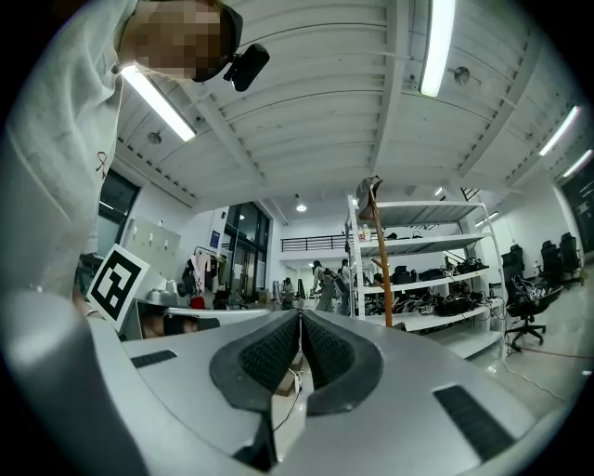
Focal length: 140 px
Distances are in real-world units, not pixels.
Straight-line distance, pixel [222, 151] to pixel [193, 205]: 173.5 cm.
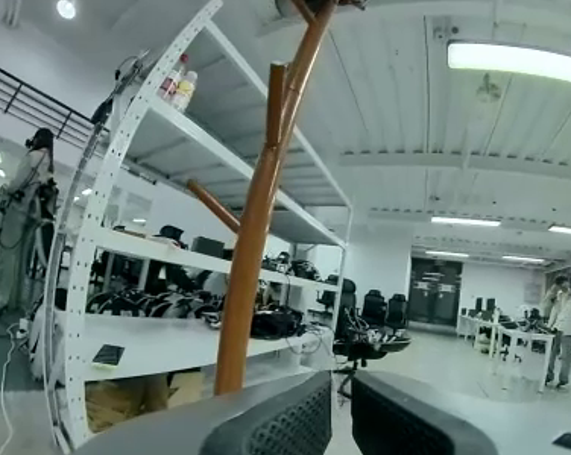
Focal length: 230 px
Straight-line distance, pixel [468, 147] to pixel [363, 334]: 239.2 cm.
